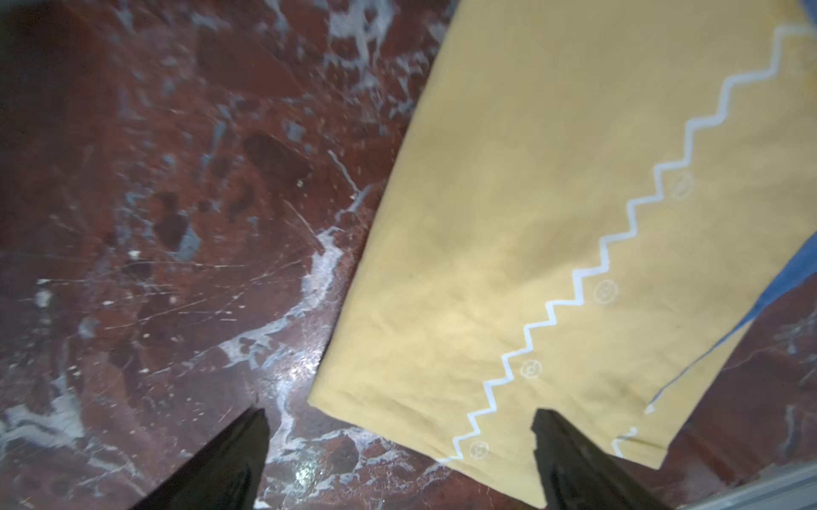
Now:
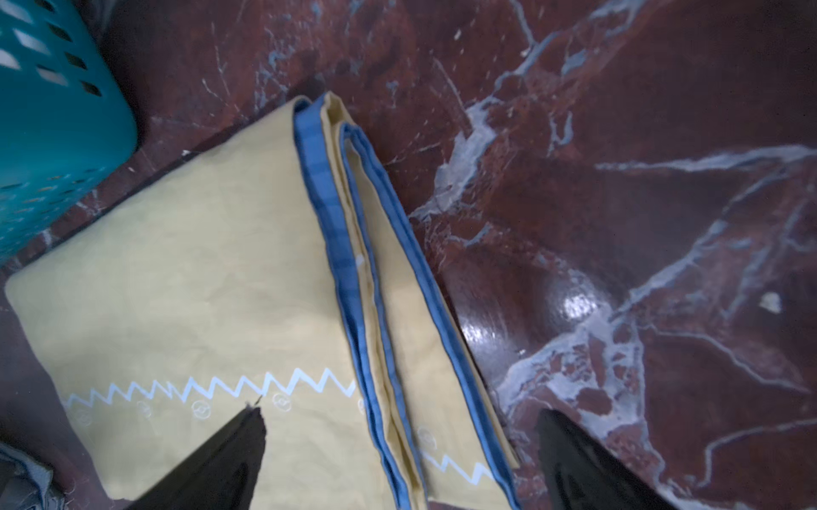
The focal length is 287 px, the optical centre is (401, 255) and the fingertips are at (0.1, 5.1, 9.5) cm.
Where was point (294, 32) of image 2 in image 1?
[150, 177]
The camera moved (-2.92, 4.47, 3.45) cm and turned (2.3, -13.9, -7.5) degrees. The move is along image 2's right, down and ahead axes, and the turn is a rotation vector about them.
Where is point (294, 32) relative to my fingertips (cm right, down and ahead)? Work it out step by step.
In image 1: (150, 177)
Lens distortion: small
Without the rotation = (150, 177) rotated by (-2.3, 13.9, 7.5) degrees = (264, 177)
Disparity in y = 177 − 32 = 145 px
Pixels from centre = 177 − 255 = -78 px
Depth = (focal length × move down − pixels from centre × move ahead) ÷ disparity = (287 × 4.47 − (-78) × 3.45) ÷ 145 = (1282.89 − (-269.1)) ÷ 145 = 1551.99 ÷ 145 = 10.7 cm
Right of the camera ≈ -4.0 cm
Down from the camera ≈ -7.8 cm
From the fingertips = (right, down, depth) − fingertips = (-4.0, -7.8, 10.7) − (0.1, 5.1, 9.5) = (-4.1, -12.9, 1.2) cm
Between the fingers? no
